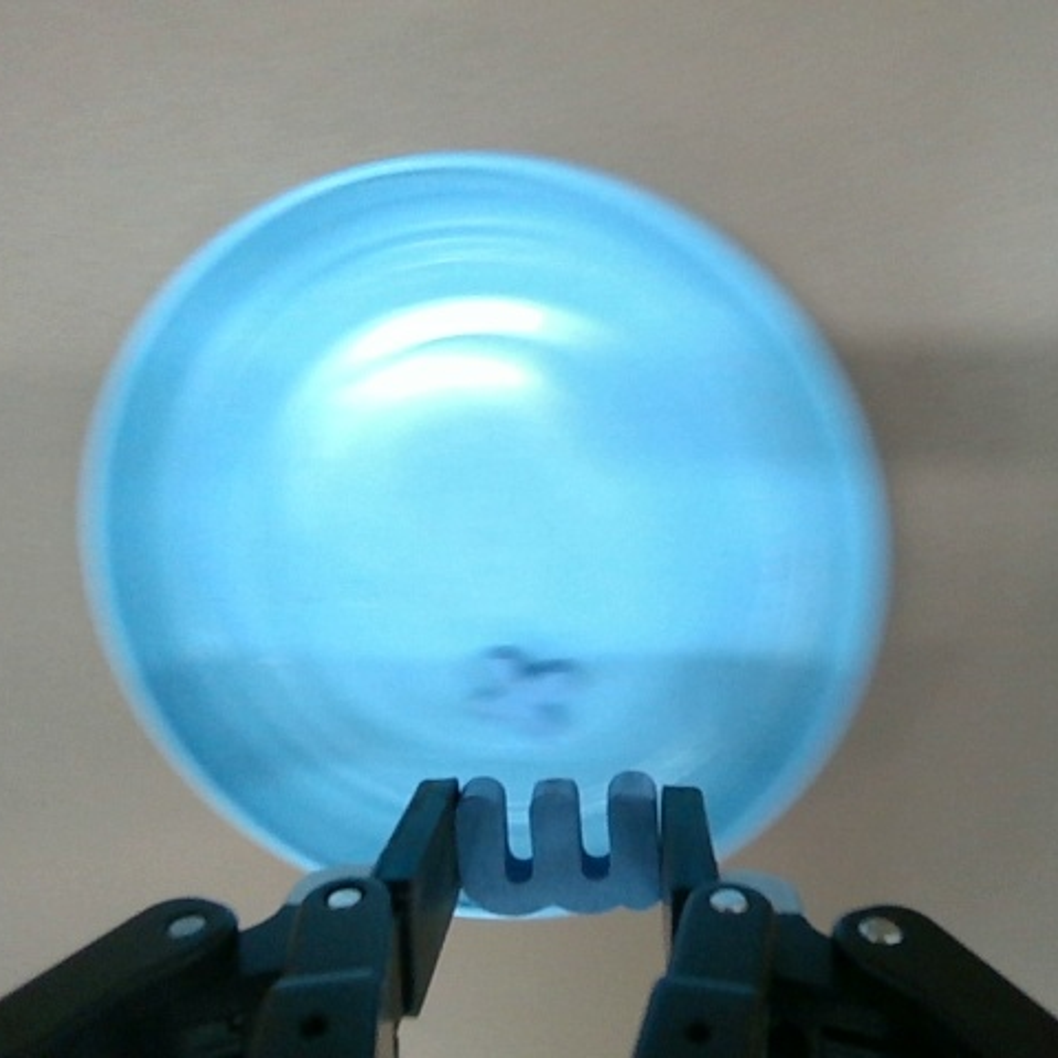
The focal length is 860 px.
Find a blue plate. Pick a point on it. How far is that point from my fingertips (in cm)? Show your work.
Where the fingertips would meet: pixel (557, 861), depth: about 16.4 cm
Blue plate: pixel (483, 474), depth: about 23.2 cm
Forward = object depth - fingertip depth = 23.2 - 16.4 = 6.8 cm
Right of the fingertips: about -2.4 cm
Down from the fingertips: about -7.9 cm
Straight-line distance = sqrt(forward^2 + right^2 + down^2) = sqrt(6.8^2 + (-2.4)^2 + (-7.9)^2) = 10.7 cm
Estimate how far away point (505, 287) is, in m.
0.218
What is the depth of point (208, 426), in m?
0.228
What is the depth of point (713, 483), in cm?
22.7
